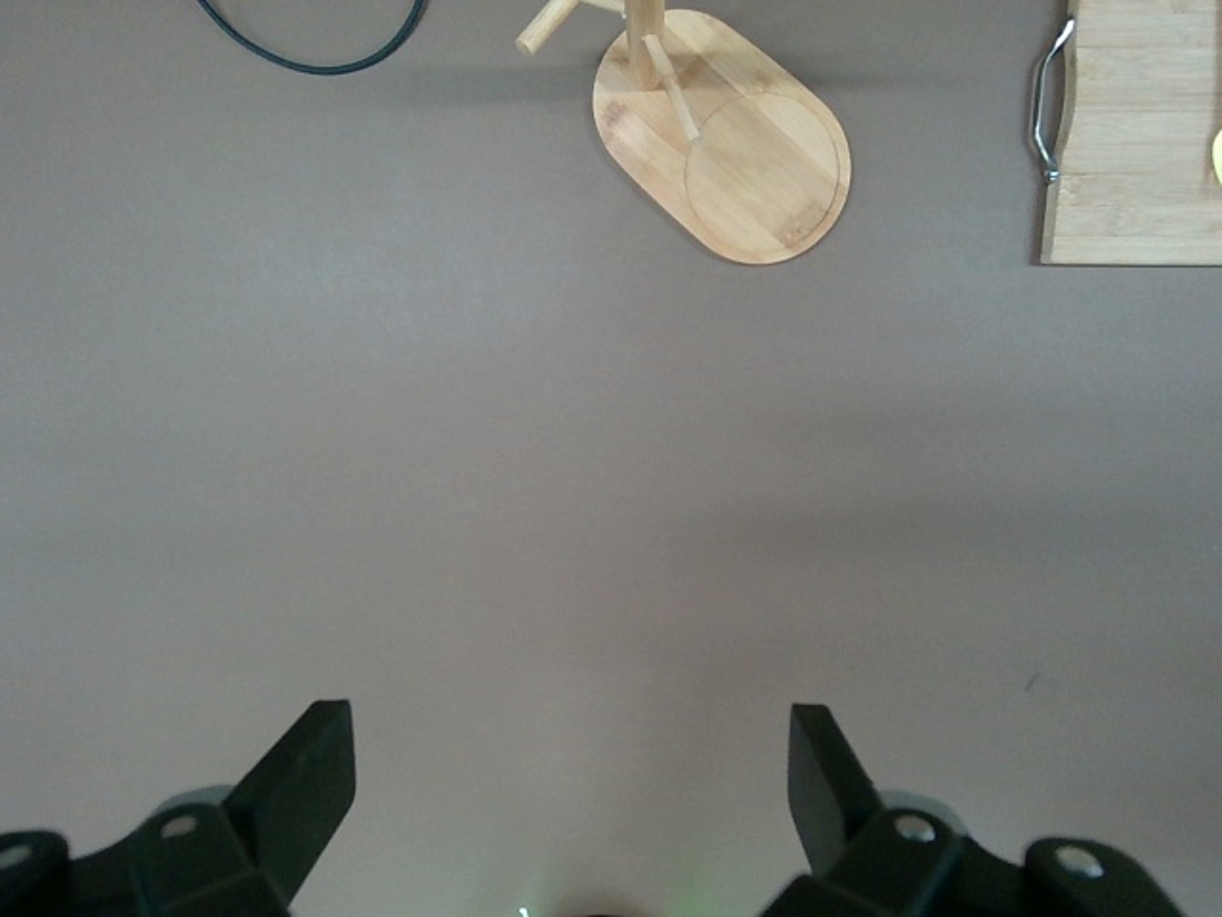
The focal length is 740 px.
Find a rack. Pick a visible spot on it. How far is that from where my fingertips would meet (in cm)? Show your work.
Where the fingertips would meet: pixel (570, 746), depth ≈ 16.4 cm
Rack: pixel (745, 153), depth ≈ 57.3 cm
Ahead = object depth - fingertip depth = 57.3 - 16.4 = 40.9 cm
Right of the fingertips ≈ 11.0 cm
Down from the fingertips ≈ -30.5 cm
Distance = √(ahead² + right² + down²) = √(40.9² + 11.0² + (-30.5)²) = 52.2 cm
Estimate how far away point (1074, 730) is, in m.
0.66
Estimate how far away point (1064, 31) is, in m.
0.55
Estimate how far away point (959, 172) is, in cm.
57.9
